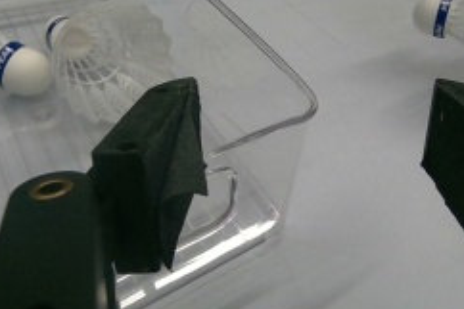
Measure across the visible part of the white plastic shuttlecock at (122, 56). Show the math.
Real size ≈ 6.6 cm
Endpoints: (56, 80), (168, 40)
Size in pixels = √((168 - 56)² + (80 - 40)²) = 119 px
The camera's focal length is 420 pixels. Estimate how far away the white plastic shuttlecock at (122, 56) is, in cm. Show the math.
Distance from the camera = focal length · real size / size in pixels = 420 · 6.6 / 119 = 23.3 cm
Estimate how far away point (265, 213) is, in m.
0.175
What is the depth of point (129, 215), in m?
0.077
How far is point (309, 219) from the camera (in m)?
0.205
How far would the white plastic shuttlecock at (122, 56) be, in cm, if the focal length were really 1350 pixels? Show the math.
Distance from the camera = focal length · real size / size in pixels = 1350 · 6.6 / 119 = 74.9 cm
